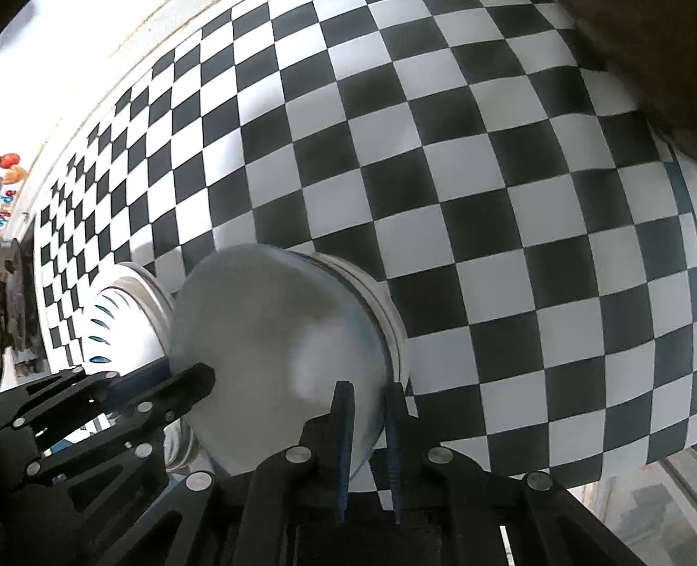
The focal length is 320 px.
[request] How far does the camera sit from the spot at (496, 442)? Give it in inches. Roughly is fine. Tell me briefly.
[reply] Close to 8 inches.
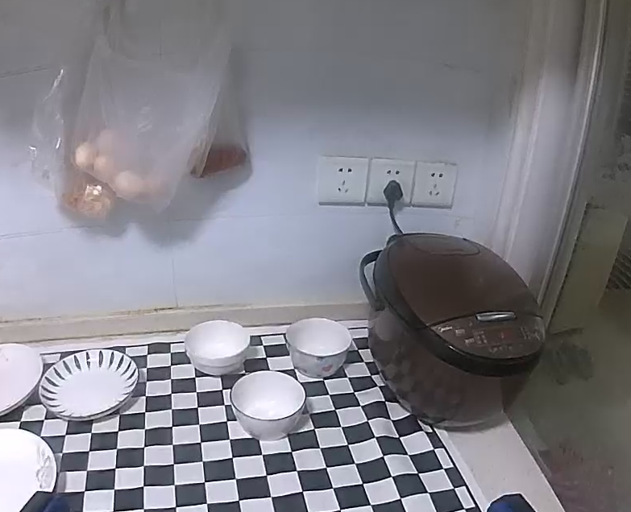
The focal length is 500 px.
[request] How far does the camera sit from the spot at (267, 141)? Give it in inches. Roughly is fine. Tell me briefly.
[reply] Close to 35 inches.
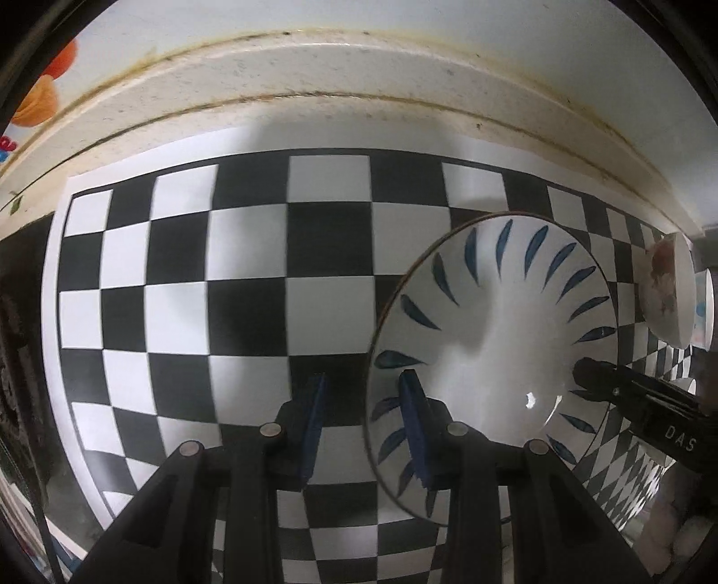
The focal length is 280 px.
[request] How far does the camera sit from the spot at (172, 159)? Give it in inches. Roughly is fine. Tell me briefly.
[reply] Close to 6 inches.
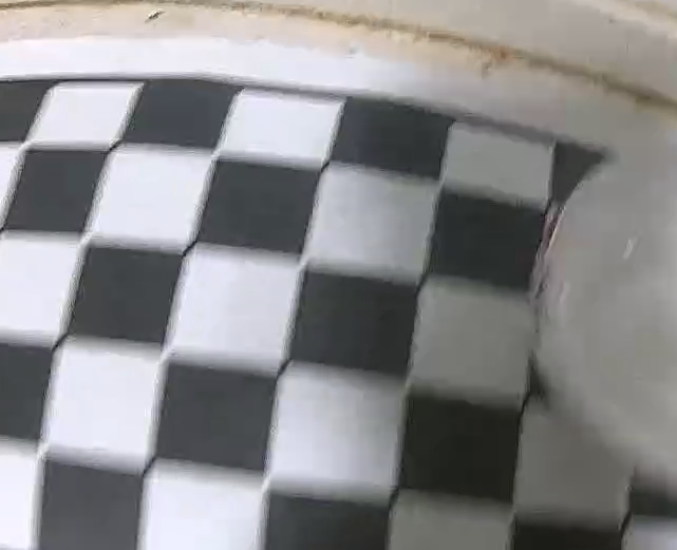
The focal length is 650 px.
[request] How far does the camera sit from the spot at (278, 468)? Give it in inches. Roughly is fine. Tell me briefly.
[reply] Close to 9 inches.
